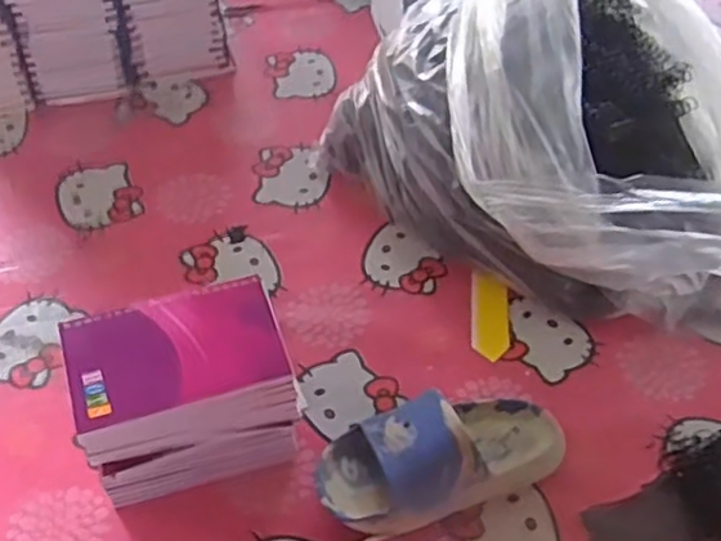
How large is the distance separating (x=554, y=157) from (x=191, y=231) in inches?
12.47

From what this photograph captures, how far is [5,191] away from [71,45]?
0.157 metres

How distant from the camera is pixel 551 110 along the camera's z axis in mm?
610

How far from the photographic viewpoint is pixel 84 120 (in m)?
0.793

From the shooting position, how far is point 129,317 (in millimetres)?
500

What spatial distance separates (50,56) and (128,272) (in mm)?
251

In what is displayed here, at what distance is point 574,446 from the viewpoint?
1.957 ft

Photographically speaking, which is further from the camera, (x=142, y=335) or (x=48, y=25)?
(x=48, y=25)

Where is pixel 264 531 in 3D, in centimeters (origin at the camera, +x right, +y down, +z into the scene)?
(-6.5, 17.8, 54.3)

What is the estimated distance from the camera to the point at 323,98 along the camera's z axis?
832 millimetres

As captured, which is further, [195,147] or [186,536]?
[195,147]

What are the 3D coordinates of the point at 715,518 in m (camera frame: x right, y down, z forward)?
(0.244, 0.171, 0.559)

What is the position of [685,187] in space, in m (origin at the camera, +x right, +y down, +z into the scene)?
(0.234, -0.060, 0.586)

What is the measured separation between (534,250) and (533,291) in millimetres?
78

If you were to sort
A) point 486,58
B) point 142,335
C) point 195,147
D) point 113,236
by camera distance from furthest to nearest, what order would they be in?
point 195,147
point 113,236
point 486,58
point 142,335

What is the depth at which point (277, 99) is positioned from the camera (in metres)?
0.829

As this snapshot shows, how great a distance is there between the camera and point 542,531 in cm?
55.1

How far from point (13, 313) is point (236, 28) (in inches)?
17.18

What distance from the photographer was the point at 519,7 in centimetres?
60.4

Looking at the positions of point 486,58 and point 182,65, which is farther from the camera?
point 182,65

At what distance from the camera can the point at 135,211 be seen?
2.357 ft

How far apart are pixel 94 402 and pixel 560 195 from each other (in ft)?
1.123

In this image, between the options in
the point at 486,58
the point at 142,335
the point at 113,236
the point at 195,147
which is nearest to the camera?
the point at 142,335
